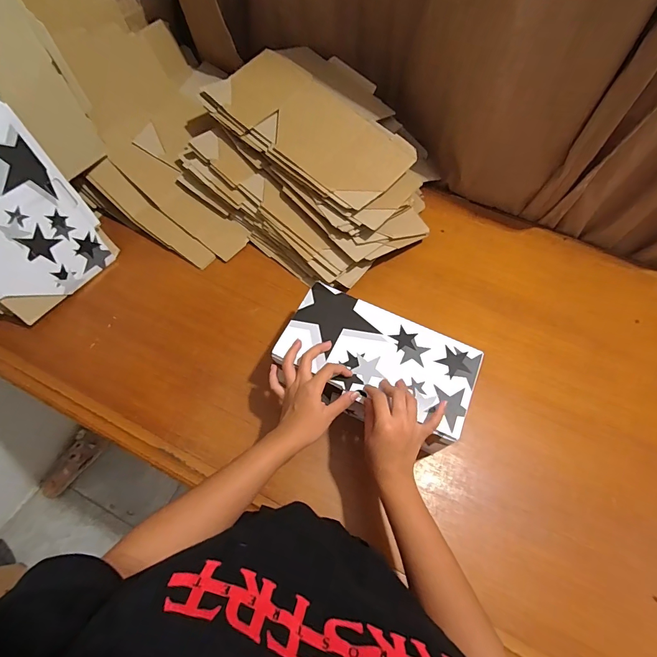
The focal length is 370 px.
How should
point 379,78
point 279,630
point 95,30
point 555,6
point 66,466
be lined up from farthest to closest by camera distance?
point 66,466 > point 379,78 > point 95,30 > point 555,6 > point 279,630

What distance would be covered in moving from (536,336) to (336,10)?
0.762m

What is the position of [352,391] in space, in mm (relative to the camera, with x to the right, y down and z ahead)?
(33, 87, 505)

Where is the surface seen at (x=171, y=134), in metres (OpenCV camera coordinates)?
(-0.332, -0.411, 0.779)

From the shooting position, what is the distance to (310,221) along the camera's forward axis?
0.674 metres

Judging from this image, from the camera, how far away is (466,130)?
69.7cm

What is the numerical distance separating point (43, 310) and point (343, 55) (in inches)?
31.69

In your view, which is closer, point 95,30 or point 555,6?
point 555,6

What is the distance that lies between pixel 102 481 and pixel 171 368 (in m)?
0.886

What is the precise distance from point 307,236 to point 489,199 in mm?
429

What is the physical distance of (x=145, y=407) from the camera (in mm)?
583

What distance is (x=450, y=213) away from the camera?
0.817m

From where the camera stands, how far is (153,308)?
26.14 inches

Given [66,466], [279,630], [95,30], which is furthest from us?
[66,466]

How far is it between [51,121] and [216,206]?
28.1 centimetres

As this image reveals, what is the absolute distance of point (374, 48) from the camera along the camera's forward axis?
78.9 centimetres

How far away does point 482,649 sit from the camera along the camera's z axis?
1.017ft

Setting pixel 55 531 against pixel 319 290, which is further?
pixel 55 531

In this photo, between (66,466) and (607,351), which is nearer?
(607,351)

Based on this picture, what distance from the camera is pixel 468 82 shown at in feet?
2.074

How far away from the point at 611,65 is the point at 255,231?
0.614 metres

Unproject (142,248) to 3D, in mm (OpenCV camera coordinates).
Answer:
(-361, -156, 717)

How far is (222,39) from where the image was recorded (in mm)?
761
